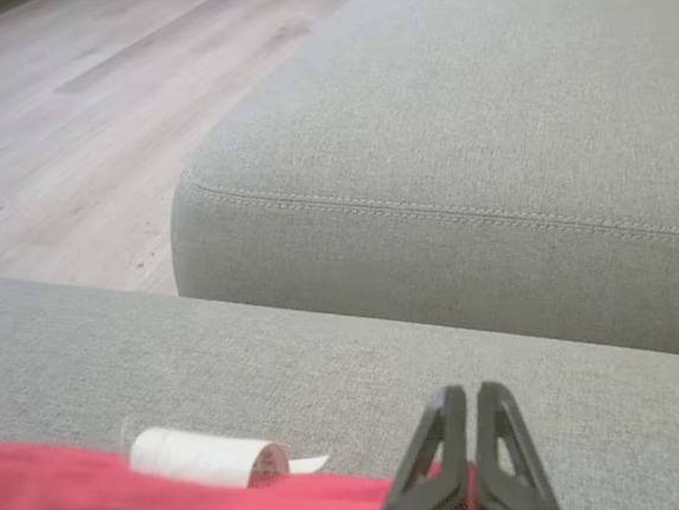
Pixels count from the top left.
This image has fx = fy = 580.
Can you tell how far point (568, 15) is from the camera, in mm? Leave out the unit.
649

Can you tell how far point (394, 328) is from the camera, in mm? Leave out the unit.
311

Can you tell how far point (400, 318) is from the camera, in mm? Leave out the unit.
462

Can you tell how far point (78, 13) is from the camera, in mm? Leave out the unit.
2437

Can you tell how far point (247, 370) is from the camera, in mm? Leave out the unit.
280

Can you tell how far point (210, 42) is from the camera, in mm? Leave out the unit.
1992

